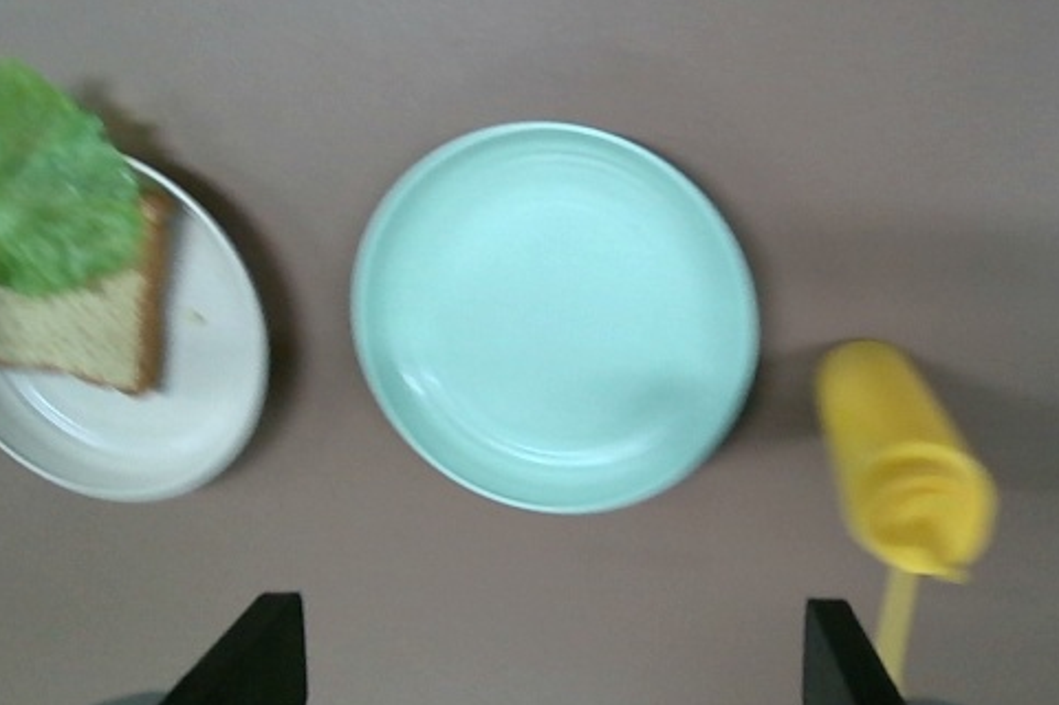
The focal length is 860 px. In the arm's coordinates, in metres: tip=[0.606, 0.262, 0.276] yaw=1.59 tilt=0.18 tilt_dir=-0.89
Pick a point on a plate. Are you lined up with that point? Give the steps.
Plate: at (553, 294)
Where the gripper would land: (670, 304)
Error right in the picture ≈ -0.059 m
Error up in the picture ≈ 0.004 m
Picture right, in the arm's axes = (cos(yaw), sin(yaw)) = (cos(1.59), sin(1.59)) = (-0.019, 1.000)
Picture up, in the arm's axes = (-sin(yaw), cos(yaw)) = (-1.000, -0.019)
Move = error right × picture right + error up × picture up = -0.059 × (-0.019, 1.000) + 0.004 × (-1.000, -0.019) = (-0.003, -0.059) m
Target = tip + move = (0.606, 0.262) + (-0.003, -0.059) = (0.603, 0.203) m
Length of the move = √((-0.003)² + (-0.059)²) = 0.059 m
Lined up (within 0.02 m)? 0.059 ≥ 0.02, so no
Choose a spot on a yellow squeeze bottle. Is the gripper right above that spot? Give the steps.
Yellow squeeze bottle: at (914, 490)
Where the gripper would land: (670, 304)
Error right in the picture ≈ 0.093 m
Error up in the picture ≈ -0.032 m
Picture right, in the arm's axes = (cos(yaw), sin(yaw)) = (cos(1.59), sin(1.59)) = (-0.019, 1.000)
Picture up, in the arm's axes = (-sin(yaw), cos(yaw)) = (-1.000, -0.019)
Move = error right × picture right + error up × picture up = 0.093 × (-0.019, 1.000) + (-0.032) × (-1.000, -0.019) = (0.030, 0.094) m
Target = tip + move = (0.606, 0.262) + (0.030, 0.094) = (0.636, 0.356) m
Length of the move = √(0.030² + 0.094²) = 0.099 m
Lined up (within 0.02 m)? 0.099 ≥ 0.02, so no
